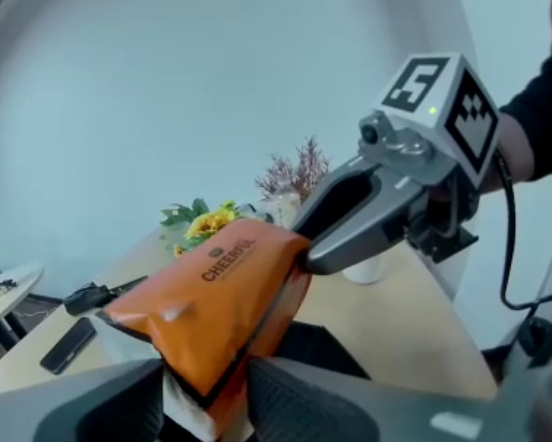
| the spot at (365, 94) z distance from camera | 84.9 cm. |
| the spot at (41, 347)-the spot at (338, 439) closer to camera | The spot at (338, 439). |
| real distance the spot at (338, 439) to the spot at (103, 217) | 155.3 cm. |
| Euclidean the spot at (161, 343)–the spot at (41, 347) | 59.1 cm. |
| closer to camera (the spot at (135, 158) vs the spot at (161, 343)) | The spot at (161, 343). |
| distance from camera to the spot at (103, 217) | 113.1 cm. |
